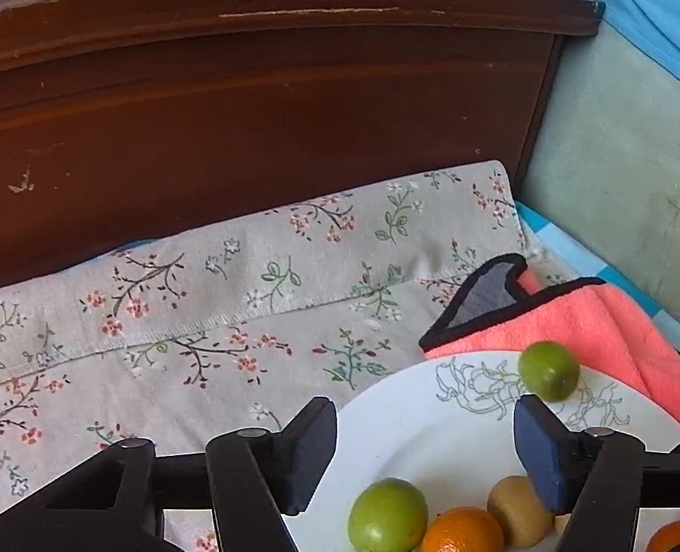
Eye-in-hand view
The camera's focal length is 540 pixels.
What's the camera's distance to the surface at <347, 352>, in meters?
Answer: Approximately 0.289 meters
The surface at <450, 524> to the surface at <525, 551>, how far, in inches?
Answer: Approximately 1.5 inches
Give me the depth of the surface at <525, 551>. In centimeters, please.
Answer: Approximately 18.5 centimeters
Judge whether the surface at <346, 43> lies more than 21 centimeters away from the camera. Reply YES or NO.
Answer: YES
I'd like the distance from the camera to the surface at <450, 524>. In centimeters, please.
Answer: Approximately 17.8 centimeters
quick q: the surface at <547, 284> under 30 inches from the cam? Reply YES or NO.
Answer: YES
